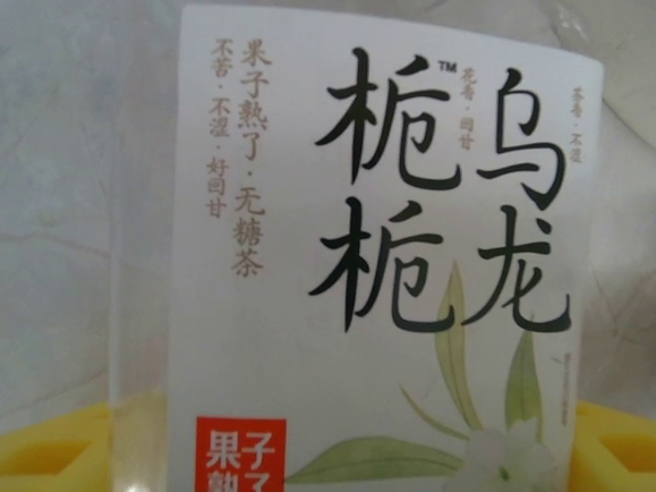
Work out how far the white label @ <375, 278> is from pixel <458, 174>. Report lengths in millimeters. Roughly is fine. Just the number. 17
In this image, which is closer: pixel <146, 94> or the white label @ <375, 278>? white label @ <375, 278>
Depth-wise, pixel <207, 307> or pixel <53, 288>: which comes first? pixel <207, 307>
